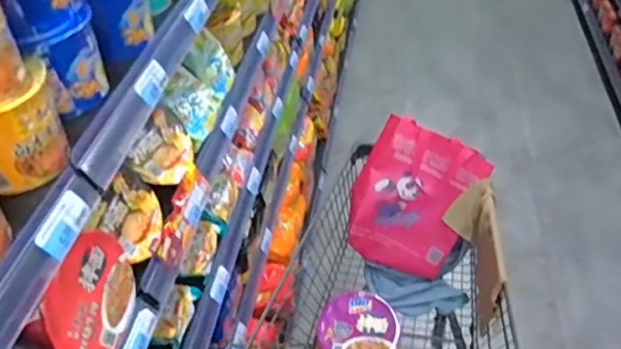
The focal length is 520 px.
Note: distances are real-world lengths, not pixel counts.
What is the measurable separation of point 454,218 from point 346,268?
1.114ft

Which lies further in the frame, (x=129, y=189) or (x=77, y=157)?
(x=129, y=189)

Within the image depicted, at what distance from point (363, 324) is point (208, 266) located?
1.200 ft

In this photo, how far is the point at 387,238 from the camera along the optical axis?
1.296 m

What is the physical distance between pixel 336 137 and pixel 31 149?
6.743 feet

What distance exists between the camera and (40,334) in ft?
2.158

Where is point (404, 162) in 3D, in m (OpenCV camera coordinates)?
(0.232, -0.025, 1.254)

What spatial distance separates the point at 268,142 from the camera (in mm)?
1512

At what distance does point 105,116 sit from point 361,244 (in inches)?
28.93

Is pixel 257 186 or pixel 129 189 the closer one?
pixel 129 189

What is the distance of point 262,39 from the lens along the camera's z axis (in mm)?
1427

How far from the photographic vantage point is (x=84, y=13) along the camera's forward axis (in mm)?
725

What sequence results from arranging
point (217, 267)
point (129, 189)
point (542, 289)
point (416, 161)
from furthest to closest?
point (542, 289) → point (416, 161) → point (217, 267) → point (129, 189)

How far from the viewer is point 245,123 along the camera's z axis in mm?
1408

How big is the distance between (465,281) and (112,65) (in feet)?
3.182

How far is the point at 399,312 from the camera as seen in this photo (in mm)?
1307

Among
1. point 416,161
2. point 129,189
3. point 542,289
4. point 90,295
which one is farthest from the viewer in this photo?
point 542,289

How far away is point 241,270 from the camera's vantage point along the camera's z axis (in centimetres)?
132.0

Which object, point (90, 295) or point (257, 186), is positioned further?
point (257, 186)

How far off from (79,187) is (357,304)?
72.6 cm

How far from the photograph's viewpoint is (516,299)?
6.059 ft

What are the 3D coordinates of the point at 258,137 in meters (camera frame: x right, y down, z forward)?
(-0.129, -0.091, 1.454)

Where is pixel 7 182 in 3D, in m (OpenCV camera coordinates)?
(-0.316, 0.013, 0.613)
